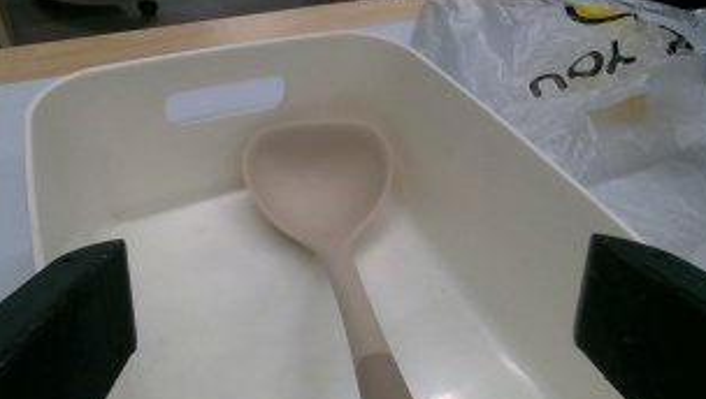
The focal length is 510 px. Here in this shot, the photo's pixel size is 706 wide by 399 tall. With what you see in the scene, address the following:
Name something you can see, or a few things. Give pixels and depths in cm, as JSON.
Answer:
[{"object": "tub", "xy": [98, 126], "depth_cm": 24.1}]

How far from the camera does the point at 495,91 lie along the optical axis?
17.41 inches

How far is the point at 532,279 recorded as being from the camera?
248mm

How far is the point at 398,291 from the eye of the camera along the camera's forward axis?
281 mm

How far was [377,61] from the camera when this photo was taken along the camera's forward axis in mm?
299

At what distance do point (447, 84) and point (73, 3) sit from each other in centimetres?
172.4

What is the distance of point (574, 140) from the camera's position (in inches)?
16.18

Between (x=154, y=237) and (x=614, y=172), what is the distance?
328mm

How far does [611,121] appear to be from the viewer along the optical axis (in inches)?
15.78

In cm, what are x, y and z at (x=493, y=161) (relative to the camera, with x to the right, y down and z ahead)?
(6.7, -1.8, 25.5)

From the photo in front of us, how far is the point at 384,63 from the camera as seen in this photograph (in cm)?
29.8

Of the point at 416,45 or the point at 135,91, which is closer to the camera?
the point at 135,91

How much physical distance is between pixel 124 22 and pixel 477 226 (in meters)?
1.72

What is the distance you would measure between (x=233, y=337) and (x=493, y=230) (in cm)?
14.2

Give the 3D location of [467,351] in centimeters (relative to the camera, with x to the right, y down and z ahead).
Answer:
(5.8, 7.8, 26.1)

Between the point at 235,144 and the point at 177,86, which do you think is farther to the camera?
the point at 235,144

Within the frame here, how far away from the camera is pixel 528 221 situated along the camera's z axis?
244mm

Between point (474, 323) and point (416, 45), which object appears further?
point (416, 45)
